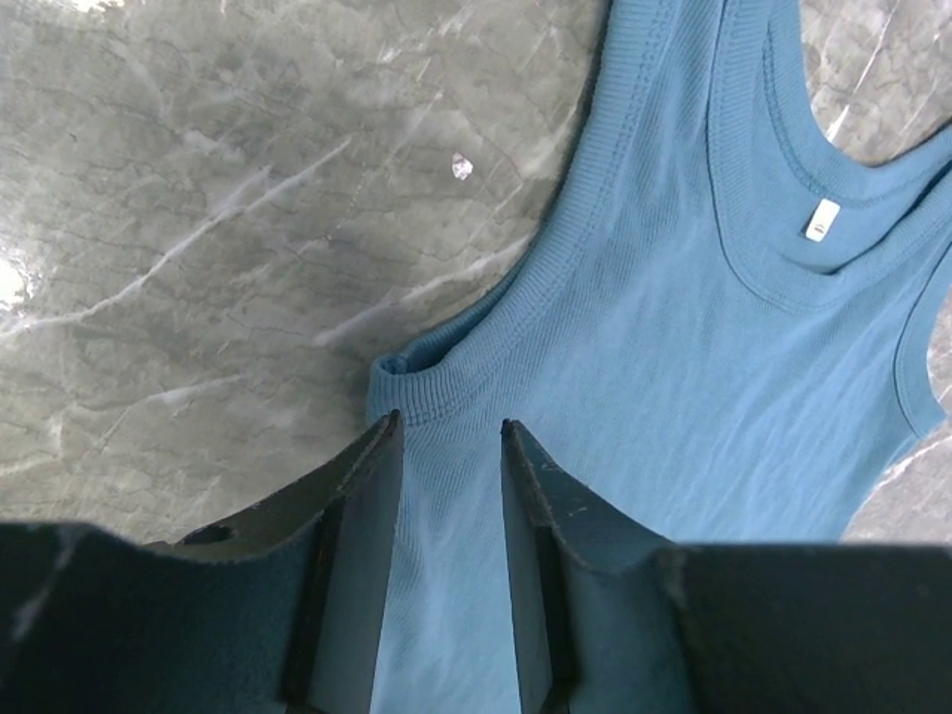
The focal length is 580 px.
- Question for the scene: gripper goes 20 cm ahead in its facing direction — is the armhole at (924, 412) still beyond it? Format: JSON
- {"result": false}
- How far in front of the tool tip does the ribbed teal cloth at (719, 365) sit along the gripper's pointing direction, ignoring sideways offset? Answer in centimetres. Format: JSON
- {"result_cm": 8.6}
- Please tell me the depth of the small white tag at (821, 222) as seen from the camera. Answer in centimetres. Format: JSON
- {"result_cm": 24.8}
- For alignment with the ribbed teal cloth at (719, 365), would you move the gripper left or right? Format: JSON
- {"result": "right"}
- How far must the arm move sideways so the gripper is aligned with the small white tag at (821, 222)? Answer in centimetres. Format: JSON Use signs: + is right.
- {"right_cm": 15.4}
